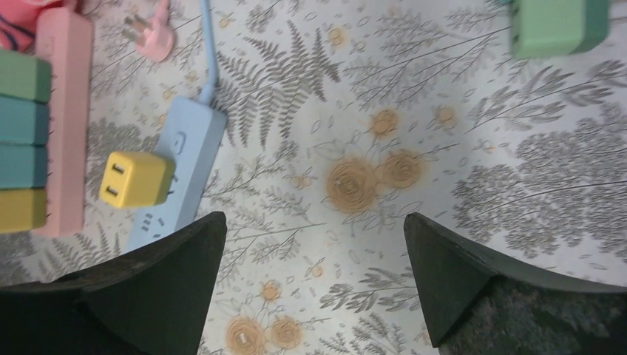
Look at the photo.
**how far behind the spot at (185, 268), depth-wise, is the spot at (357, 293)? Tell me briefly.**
Estimated 154 mm.

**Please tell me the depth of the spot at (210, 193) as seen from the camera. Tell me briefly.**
298 mm.

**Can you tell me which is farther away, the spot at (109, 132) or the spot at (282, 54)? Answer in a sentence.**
The spot at (109, 132) is further away.

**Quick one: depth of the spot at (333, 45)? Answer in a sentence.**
That's 260 mm.

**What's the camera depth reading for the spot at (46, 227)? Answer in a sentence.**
It's about 323 mm away.

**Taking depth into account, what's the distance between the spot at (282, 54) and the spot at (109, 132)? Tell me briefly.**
205 mm or so.

